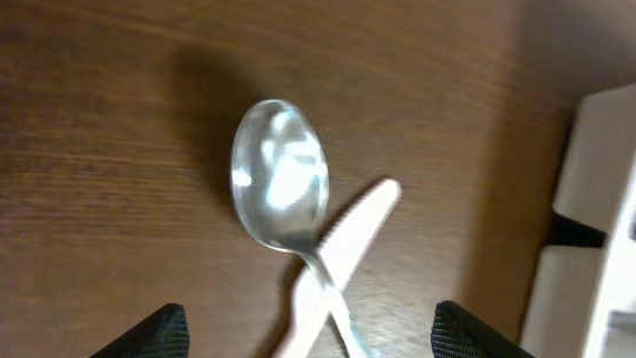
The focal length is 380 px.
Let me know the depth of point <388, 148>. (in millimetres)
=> 183 millimeters
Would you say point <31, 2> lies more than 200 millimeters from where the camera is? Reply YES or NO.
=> NO
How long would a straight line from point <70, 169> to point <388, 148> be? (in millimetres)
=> 131 millimeters
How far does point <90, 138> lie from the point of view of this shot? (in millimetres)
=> 120 millimeters
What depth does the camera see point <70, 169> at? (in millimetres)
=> 118 millimeters
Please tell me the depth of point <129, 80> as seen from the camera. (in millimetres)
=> 125 millimeters
